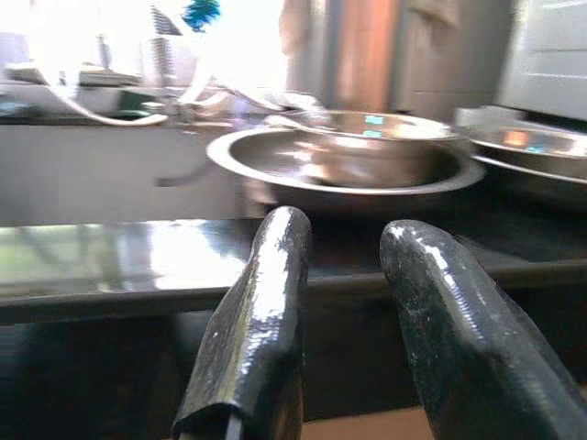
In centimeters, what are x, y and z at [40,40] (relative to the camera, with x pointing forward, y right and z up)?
(55.2, -38.2, 26.5)

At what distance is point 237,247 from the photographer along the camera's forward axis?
0.21 metres

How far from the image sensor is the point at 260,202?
9.96 inches

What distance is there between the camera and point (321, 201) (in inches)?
8.46

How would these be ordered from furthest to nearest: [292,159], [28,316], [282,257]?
1. [292,159]
2. [28,316]
3. [282,257]

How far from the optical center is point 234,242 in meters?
0.21

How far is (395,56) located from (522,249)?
0.29 metres

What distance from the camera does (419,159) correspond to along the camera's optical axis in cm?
26.1

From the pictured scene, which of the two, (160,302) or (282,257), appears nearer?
(282,257)

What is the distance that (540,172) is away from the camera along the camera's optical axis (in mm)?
249

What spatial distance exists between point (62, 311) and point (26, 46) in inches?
24.08

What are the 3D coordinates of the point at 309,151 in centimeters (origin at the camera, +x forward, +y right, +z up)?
(29.0, 1.3, 5.1)

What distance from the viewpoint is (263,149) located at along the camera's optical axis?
318 millimetres

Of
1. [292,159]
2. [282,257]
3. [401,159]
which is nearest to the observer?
[282,257]

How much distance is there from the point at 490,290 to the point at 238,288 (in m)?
0.04

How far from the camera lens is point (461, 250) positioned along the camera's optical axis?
0.07m

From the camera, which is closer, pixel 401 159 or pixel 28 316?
pixel 28 316

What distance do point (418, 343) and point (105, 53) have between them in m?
0.66

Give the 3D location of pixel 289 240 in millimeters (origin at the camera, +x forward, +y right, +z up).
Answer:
(80, -1, -5)

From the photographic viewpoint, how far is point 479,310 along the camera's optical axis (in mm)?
60

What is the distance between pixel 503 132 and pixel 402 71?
0.15m

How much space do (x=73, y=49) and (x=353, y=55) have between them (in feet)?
1.50

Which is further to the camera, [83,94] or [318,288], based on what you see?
[83,94]
